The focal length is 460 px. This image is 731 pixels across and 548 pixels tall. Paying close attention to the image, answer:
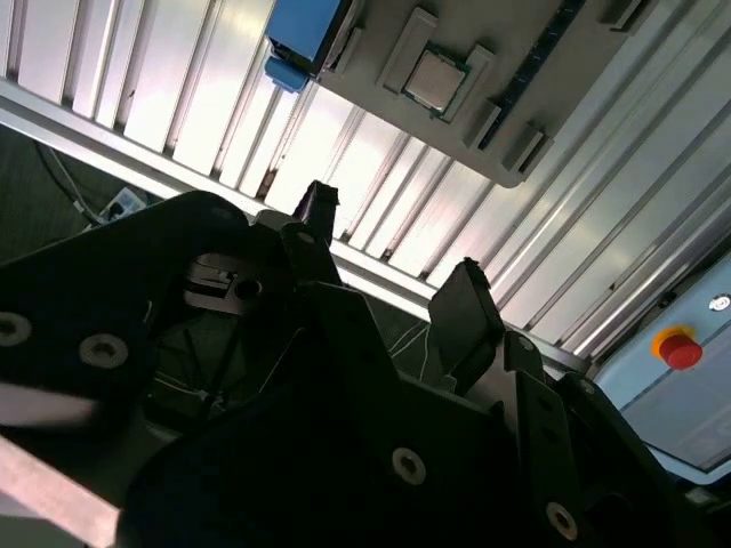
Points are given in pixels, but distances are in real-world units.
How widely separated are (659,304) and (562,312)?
81mm

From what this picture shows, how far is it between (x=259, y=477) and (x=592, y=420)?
8.0 centimetres

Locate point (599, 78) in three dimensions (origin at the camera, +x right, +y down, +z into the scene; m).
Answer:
(0.171, -0.141, 0.325)

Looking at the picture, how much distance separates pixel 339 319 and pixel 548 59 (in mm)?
305

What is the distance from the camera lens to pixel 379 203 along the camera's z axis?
38.0 cm

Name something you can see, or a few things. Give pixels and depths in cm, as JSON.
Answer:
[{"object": "red push-button", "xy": [680, 346], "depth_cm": 37.6}]

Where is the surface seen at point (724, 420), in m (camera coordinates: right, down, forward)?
(0.366, 0.151, 0.454)

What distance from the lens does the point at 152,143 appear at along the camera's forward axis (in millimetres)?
359

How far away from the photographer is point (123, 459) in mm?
60

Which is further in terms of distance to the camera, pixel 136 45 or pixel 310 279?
pixel 136 45

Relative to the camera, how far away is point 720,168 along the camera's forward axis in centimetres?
35.6

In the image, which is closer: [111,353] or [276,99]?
[111,353]

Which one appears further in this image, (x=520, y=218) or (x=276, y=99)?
(x=520, y=218)

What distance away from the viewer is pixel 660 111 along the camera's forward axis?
0.336 meters

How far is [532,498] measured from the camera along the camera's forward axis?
0.223ft

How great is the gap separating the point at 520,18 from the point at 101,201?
131.3 centimetres

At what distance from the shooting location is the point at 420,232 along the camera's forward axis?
0.393 meters

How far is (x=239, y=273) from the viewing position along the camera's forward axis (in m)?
0.097
